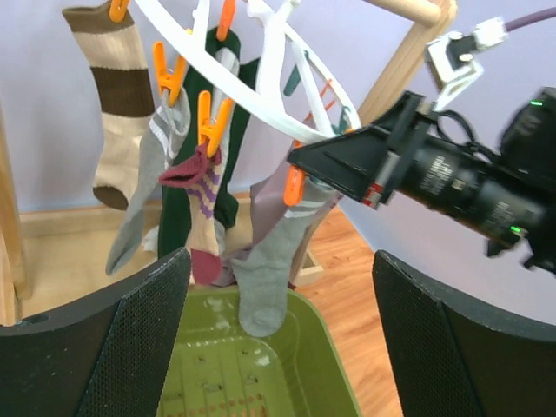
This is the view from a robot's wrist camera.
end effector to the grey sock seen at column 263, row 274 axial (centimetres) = 17
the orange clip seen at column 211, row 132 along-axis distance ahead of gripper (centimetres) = 17
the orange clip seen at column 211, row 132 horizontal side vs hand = left
